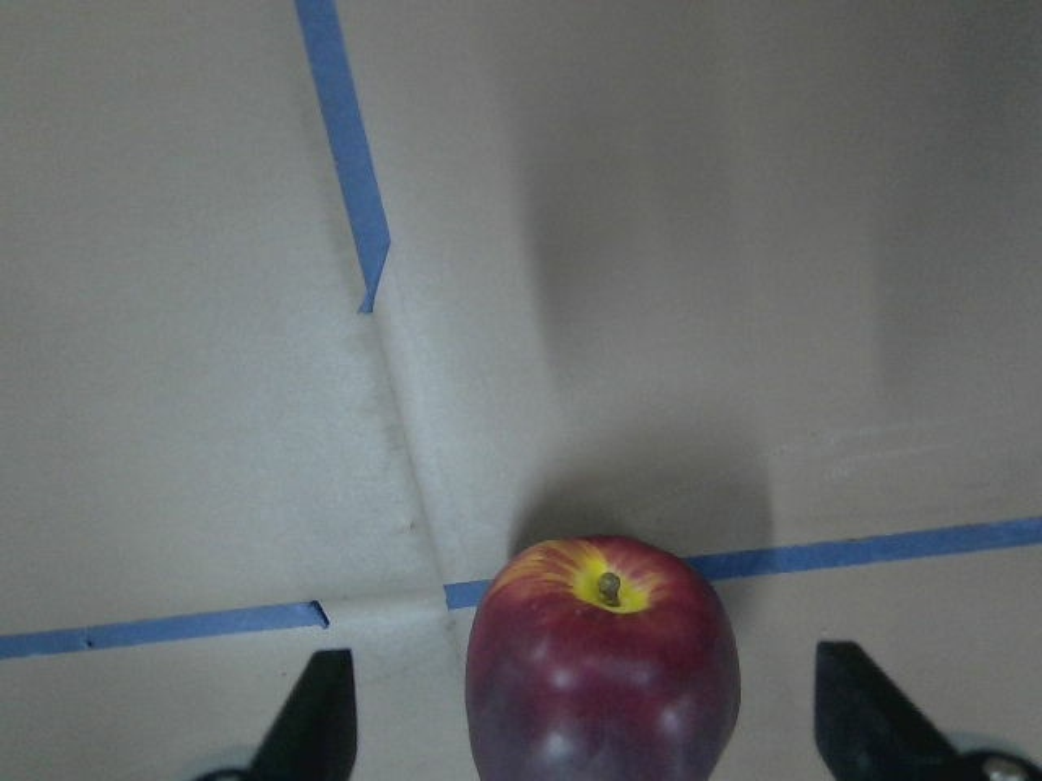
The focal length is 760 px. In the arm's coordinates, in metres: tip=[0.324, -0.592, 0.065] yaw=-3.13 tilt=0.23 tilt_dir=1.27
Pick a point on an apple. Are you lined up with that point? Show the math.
Apple: pixel (603, 658)
Going straight down, the gripper lands at: (580, 499)
Error right in the picture ≈ 0.006 m
Error up in the picture ≈ -0.015 m
Picture right, in the arm's axes = (cos(yaw), sin(yaw)) = (cos(-3.13), sin(-3.13)) = (-1.000, -0.012)
Picture up, in the arm's axes = (-sin(yaw), cos(yaw)) = (0.012, -1.000)
Move = error right * picture right + error up * picture up = 0.006 * (-1.000, -0.012) + (-0.015) * (0.012, -1.000) = (-0.006, 0.015) m
New position = tip + move = (0.324, -0.592) + (-0.006, 0.015) = (0.318, -0.577) m
Distance to move = sqrt((-0.006)^2 + 0.015^2) = 0.016 m
Lined up (within 0.02 m)? 0.016 < 0.02, so yes
